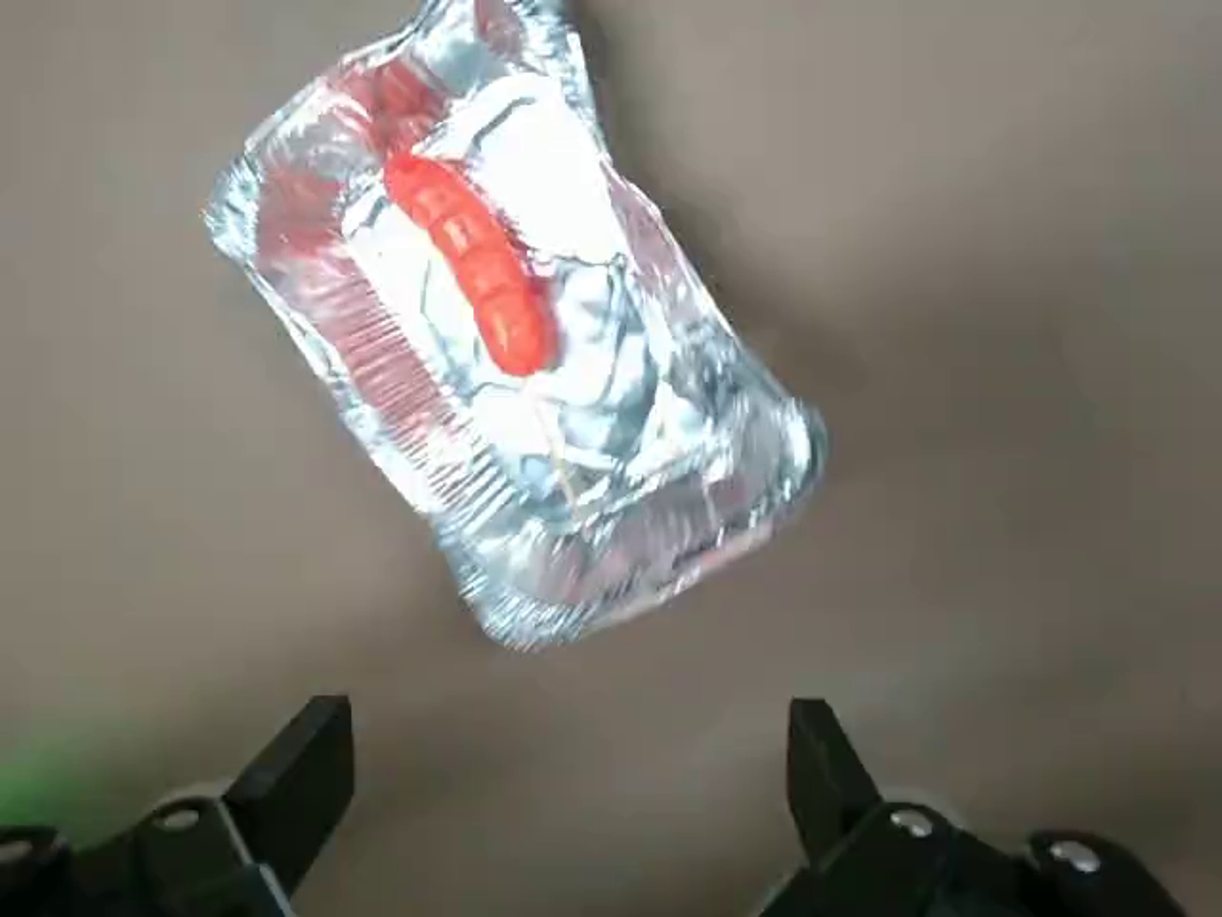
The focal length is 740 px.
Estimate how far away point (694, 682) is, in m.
0.37
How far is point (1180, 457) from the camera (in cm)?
30.7
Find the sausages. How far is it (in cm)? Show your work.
Position in the image: (468, 260)
Endpoints: (411, 149), (548, 366)
Apparent span = √((548 − 411)² + (366 − 149)²) = 257 px
True span ≈ 10.0 cm
Distance from the camera = focal length × true span ÷ apparent span = 740 × 10.0 ÷ 257 = 28.8 cm
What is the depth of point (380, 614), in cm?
38.1
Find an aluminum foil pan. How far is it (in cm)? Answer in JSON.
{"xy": [631, 461], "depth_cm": 32.1}
